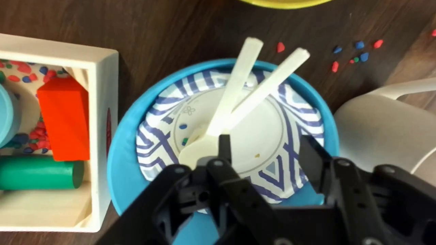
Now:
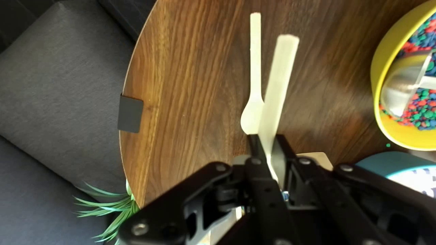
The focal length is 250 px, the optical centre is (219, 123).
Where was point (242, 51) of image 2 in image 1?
out of view
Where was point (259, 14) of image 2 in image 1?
out of view
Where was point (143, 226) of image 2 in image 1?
on the gripper
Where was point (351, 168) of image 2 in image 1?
on the gripper
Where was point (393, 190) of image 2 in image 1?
on the gripper
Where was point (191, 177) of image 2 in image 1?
on the gripper
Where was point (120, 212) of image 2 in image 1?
out of view
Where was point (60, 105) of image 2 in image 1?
out of view
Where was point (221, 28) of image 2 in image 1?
out of view
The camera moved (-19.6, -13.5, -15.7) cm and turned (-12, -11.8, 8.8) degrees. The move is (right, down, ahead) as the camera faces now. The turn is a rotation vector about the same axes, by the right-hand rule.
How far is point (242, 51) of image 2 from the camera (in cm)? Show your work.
Match in image 1: out of view, so can't triangulate
Depth by eye ≈ 27.6 cm
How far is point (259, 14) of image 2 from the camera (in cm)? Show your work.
Match in image 1: out of view, so can't triangulate
Depth by eye ≈ 25.3 cm
